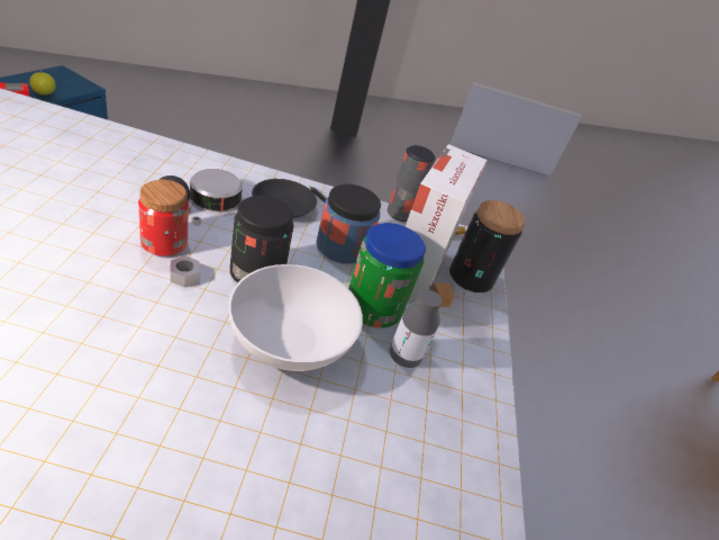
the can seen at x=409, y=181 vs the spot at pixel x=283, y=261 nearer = the spot at pixel x=283, y=261
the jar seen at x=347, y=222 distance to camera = 30.9 in
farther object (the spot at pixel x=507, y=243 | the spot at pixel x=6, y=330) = the spot at pixel x=507, y=243
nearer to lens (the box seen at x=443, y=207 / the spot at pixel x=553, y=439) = the box seen at x=443, y=207
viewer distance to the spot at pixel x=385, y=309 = 28.4 in
